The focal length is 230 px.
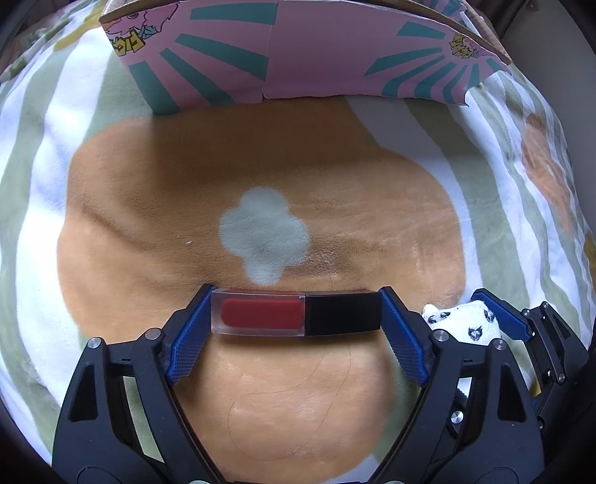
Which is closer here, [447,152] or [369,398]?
[369,398]

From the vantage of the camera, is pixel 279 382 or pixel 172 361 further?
pixel 279 382

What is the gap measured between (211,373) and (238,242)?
0.073m

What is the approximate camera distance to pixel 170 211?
117 mm

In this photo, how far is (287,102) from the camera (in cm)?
14.9

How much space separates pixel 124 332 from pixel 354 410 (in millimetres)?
136

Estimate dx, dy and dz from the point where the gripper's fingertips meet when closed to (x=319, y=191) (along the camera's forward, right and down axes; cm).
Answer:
(0.2, 1.4, -5.9)

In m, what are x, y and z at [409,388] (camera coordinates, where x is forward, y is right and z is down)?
(0.105, 0.070, 0.095)

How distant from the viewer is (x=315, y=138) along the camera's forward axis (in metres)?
0.143

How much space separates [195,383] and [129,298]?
5.9 centimetres

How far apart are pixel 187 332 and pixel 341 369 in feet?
0.264

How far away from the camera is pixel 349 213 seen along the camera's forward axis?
0.131 m

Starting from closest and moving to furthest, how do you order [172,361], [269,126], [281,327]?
[172,361] < [281,327] < [269,126]

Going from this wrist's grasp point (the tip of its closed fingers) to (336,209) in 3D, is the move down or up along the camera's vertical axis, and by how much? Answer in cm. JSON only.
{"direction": "up", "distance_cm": 4.9}

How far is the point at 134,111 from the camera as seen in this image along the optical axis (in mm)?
129

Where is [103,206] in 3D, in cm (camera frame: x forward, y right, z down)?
(10.7, -12.2, -1.7)

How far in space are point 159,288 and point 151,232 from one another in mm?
31

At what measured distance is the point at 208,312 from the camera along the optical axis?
0.314 feet

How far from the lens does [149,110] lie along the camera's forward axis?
131 millimetres

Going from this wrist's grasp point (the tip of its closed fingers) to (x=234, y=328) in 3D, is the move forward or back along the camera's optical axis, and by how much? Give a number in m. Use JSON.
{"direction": "back", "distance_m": 0.036}

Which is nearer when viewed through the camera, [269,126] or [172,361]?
[172,361]

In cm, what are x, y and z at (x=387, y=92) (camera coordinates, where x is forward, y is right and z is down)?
(16.0, 7.9, -12.1)

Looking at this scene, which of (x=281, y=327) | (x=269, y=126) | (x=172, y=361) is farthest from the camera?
(x=269, y=126)

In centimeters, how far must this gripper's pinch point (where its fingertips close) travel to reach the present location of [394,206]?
8.1

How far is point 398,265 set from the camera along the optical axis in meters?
0.127

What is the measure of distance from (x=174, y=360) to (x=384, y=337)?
0.347 ft

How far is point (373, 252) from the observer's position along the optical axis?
0.126 m
